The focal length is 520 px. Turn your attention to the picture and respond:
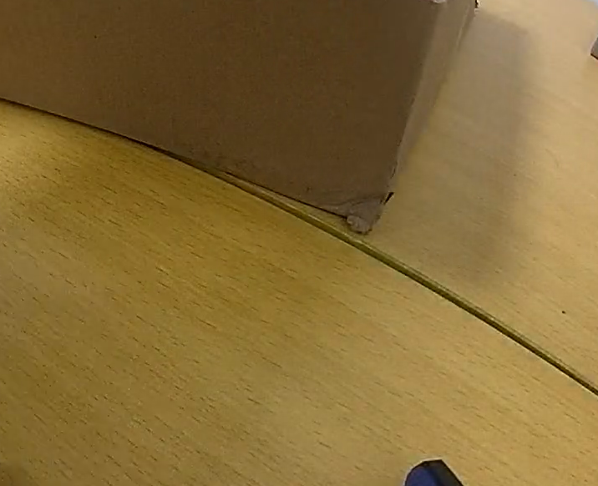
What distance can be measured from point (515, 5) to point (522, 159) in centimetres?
32.8

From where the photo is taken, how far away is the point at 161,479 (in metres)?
0.104

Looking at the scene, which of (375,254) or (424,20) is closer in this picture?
(424,20)

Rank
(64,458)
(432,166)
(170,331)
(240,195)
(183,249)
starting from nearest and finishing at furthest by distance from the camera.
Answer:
1. (64,458)
2. (170,331)
3. (183,249)
4. (240,195)
5. (432,166)

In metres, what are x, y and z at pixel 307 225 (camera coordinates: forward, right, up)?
(0.169, 0.003, 0.006)

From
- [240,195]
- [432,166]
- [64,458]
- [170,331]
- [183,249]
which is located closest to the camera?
[64,458]

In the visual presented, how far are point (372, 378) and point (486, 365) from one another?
3.8 cm

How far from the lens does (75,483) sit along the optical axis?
99 millimetres

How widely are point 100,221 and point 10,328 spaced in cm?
4.7

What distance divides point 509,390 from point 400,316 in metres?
0.040

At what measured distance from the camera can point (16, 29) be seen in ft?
0.520

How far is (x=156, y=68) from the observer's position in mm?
153

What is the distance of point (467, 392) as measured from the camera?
13.6 cm

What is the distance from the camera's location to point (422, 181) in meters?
0.198

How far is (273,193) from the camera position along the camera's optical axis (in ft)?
0.584

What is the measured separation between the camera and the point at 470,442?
0.410ft

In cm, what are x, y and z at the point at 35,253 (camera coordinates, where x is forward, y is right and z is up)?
(14.3, -8.0, -0.2)

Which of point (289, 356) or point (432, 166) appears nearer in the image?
point (289, 356)

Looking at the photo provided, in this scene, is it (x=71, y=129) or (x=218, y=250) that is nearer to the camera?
(x=218, y=250)

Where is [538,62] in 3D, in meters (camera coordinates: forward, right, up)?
(0.340, 0.185, 0.137)

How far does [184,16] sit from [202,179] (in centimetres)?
6.1

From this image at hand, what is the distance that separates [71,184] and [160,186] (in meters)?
0.032

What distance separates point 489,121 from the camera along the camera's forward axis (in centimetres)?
24.8
